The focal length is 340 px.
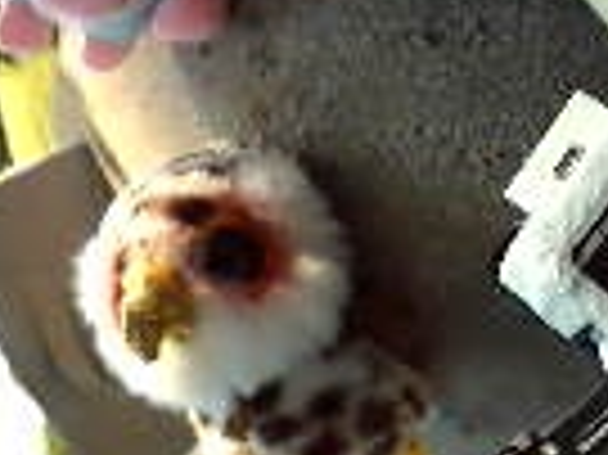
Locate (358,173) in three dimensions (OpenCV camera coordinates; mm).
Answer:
(18, -19, 117)

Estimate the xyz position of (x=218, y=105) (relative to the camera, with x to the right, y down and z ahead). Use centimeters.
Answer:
(-4.0, -5.3, 15.2)

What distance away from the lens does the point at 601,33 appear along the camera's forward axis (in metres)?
0.05

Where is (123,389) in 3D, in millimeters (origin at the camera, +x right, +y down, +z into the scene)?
(-182, 149, 303)

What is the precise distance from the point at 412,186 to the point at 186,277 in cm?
7.0

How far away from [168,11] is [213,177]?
2.83 inches

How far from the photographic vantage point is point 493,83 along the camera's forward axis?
7.4 centimetres

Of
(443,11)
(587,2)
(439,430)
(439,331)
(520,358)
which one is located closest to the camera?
(587,2)

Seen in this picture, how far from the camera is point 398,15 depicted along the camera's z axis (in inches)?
3.29

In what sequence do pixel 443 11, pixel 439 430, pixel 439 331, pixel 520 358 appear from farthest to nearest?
pixel 439 430
pixel 439 331
pixel 520 358
pixel 443 11

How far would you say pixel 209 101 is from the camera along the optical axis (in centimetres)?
15.5

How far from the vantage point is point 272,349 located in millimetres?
85

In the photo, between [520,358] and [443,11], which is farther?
[520,358]

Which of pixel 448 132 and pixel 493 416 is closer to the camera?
pixel 448 132

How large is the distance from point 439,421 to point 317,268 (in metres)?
0.13

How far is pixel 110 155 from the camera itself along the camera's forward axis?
0.28 m

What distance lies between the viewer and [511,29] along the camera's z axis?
0.215 feet

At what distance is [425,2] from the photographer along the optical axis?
7.7 cm

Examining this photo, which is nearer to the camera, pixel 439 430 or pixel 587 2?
pixel 587 2

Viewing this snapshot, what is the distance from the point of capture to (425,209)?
4.13 inches

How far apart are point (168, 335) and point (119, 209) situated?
0.157ft

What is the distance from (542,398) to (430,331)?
0.06 meters

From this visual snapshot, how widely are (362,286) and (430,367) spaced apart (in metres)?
0.05
